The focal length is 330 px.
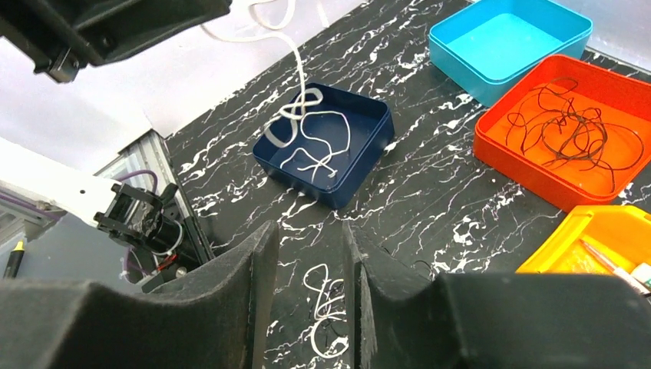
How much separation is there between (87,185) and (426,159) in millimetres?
498

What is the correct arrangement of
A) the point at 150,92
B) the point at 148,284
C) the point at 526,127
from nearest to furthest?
the point at 526,127, the point at 148,284, the point at 150,92

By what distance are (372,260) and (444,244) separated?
0.395 metres

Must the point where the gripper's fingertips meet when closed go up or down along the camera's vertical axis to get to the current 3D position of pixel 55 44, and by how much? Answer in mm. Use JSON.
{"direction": "up", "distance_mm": 94}

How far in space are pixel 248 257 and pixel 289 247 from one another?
43.3 cm

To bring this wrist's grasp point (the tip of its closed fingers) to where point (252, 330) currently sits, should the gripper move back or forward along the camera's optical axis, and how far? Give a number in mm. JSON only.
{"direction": "back", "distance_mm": 49}

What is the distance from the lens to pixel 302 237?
0.526 m

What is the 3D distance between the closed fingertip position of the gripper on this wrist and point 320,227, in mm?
378

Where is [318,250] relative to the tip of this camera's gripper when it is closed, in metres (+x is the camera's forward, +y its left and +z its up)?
(0.356, 0.003, -0.078)

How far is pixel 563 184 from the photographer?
15.63 inches

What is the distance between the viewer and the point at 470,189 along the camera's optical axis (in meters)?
0.484

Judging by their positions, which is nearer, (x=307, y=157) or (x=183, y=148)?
(x=307, y=157)

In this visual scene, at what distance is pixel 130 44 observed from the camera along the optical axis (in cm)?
19.0

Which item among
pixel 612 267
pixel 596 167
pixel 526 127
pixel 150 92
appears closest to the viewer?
pixel 612 267

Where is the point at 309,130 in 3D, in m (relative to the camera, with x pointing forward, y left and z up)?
(0.632, 0.031, 0.109)

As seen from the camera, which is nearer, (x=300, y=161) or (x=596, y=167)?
(x=596, y=167)

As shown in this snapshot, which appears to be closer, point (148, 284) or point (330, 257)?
point (330, 257)

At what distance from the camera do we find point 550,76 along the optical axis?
0.519 meters

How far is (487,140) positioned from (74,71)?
455mm

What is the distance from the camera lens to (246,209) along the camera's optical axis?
1.923ft

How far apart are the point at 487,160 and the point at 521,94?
4.91 inches

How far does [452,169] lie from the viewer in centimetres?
50.9

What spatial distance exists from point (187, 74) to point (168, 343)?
0.788m

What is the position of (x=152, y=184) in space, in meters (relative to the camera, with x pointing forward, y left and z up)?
(0.685, 0.359, 0.008)

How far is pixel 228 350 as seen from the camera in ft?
0.248

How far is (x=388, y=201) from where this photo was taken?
0.513m

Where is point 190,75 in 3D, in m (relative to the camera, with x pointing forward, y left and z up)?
(0.741, 0.305, 0.251)
